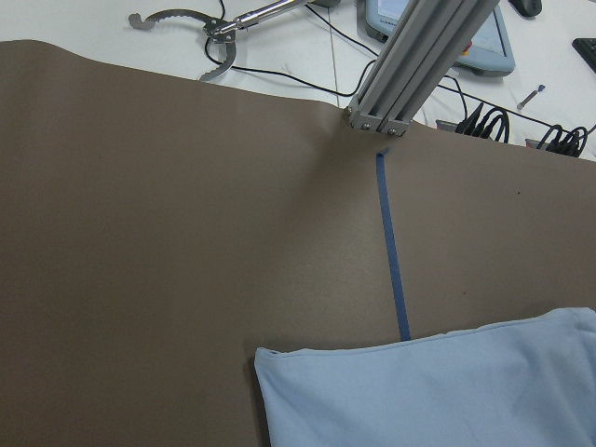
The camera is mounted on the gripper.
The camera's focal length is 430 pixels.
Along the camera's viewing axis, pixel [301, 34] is 0.71m out.
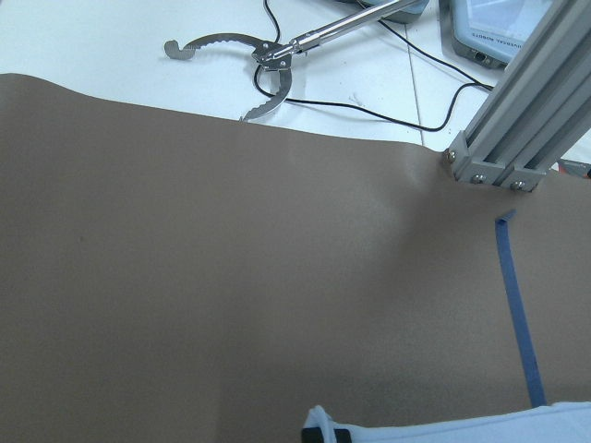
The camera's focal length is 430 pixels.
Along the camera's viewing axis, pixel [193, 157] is 0.30m out.
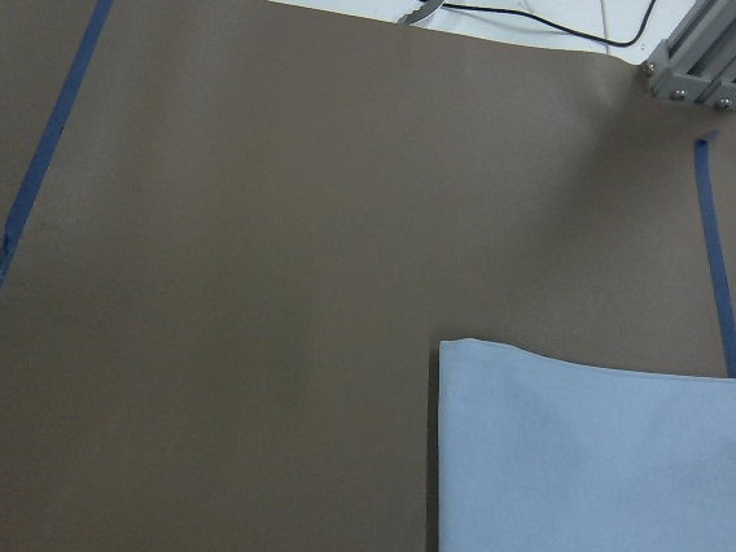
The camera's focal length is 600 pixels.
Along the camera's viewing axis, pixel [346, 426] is 0.30m out.
